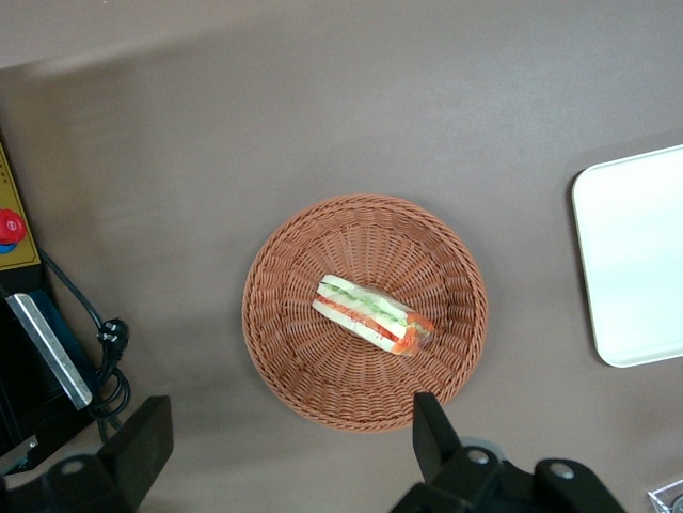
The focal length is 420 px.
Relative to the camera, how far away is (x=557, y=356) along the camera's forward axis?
54.8 cm

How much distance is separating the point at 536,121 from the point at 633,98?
0.383 ft

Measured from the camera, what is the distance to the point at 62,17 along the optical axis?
1.699 feet

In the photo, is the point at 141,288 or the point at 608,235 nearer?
the point at 608,235

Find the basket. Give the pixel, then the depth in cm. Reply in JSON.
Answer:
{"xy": [288, 321], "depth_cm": 54.6}

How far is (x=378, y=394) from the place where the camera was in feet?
1.788

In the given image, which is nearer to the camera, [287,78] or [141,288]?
[287,78]

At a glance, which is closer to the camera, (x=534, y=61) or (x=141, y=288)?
(x=534, y=61)

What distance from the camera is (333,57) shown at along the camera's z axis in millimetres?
508

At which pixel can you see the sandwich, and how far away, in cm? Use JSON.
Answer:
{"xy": [371, 313], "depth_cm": 44.9}

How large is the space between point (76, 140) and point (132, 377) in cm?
32.9

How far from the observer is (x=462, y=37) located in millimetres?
498

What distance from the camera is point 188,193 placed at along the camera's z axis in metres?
0.541

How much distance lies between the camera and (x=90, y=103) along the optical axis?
0.531 m

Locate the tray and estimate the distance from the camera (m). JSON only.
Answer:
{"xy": [635, 257], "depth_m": 0.521}

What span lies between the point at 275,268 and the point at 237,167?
14.2 cm

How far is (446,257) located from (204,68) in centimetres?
38.3

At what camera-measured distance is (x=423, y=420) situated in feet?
0.429

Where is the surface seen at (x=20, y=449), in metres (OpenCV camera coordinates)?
(-0.355, 0.205, 0.453)

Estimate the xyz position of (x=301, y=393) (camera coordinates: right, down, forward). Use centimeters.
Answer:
(-5.5, 16.8, 52.8)
